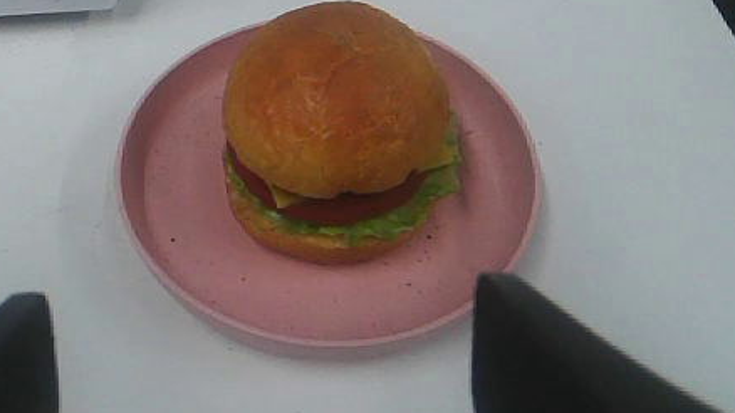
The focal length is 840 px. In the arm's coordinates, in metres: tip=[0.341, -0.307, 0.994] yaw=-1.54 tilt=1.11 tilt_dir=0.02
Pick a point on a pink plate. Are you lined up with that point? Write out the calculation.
Pink plate: at (168, 205)
Going straight down, the gripper lands: below the picture
Gap right in the picture ≈ -0.028 m
Gap up in the picture ≈ 0.189 m
Picture right, in the arm's axes = (cos(yaw), sin(yaw)) = (cos(-1.54), sin(-1.54)) = (0.031, -1.000)
Picture up, in the arm's axes = (-sin(yaw), cos(yaw)) = (1.000, 0.031)
Move = gap right × picture right + gap up × picture up = -0.028 × (0.031, -1.000) + 0.189 × (1.000, 0.031) = (0.188, 0.034) m
Goal = tip + move = (0.341, -0.307) + (0.188, 0.034) = (0.529, -0.273) m
Distance to move = √(0.188² + 0.034²) = 0.191 m
Lined up (within 0.02 m)? 0.191 ≥ 0.02, so no
